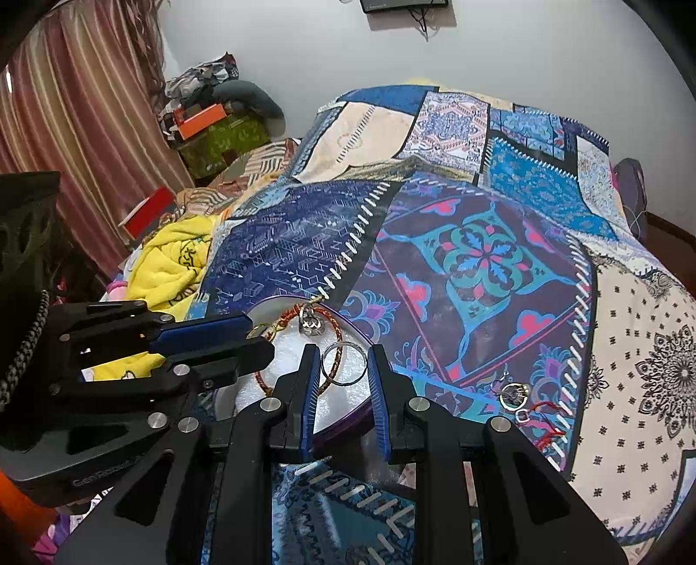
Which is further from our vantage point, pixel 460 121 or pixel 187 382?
pixel 460 121

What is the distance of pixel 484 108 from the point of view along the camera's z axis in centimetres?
46.5

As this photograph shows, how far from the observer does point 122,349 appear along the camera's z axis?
10.3 cm

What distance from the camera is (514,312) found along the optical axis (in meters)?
0.159

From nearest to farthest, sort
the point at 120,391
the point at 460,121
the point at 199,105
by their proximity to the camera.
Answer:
1. the point at 120,391
2. the point at 460,121
3. the point at 199,105

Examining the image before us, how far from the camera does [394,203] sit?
0.236 metres

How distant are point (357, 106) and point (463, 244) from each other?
52.1 cm

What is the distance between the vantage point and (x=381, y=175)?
0.936ft

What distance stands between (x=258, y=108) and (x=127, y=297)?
1400 mm

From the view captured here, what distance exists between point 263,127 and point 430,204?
5.618 feet

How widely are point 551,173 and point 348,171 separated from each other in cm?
42.0

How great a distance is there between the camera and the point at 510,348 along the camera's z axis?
0.494 ft

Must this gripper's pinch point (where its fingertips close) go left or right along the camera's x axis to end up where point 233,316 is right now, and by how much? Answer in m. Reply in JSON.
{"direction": "left", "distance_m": 0.058}

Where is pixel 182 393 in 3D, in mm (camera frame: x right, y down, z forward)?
(-59, 40, 83)

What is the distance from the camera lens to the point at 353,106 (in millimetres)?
532

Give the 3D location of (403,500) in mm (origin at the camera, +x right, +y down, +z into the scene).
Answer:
(35, 115, 108)

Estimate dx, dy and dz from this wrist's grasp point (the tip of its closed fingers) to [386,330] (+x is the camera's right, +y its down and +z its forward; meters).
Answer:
(0.031, -0.007, 0.053)

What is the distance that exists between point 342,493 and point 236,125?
1707mm

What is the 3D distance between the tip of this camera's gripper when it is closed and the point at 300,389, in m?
0.044

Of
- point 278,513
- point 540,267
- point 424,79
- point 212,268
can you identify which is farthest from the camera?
point 424,79

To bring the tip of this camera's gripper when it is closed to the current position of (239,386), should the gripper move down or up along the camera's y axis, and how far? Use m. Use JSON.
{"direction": "down", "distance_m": 0.021}

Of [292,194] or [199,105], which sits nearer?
[292,194]

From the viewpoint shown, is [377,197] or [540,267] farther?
[377,197]

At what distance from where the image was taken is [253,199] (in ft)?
1.289

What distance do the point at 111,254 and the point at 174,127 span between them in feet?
2.868

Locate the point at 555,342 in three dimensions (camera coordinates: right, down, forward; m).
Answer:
(0.151, 0.038, 0.140)

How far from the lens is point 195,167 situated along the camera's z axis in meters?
1.439
